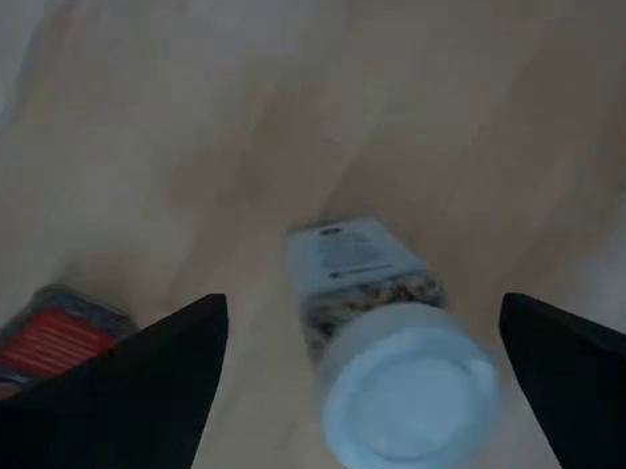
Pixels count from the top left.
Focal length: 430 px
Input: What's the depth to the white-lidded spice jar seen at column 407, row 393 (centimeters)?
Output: Close to 10.5 cm.
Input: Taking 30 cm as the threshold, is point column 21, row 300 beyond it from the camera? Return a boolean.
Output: False
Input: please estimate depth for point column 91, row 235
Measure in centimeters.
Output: Roughly 18.7 cm.
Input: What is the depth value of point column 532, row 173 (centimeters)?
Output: The camera is 20.3 cm from point column 532, row 173.
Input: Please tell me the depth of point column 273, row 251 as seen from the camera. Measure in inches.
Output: 7.8 in.
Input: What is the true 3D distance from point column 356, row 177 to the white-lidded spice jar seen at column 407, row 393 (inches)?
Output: 4.3 in or so.
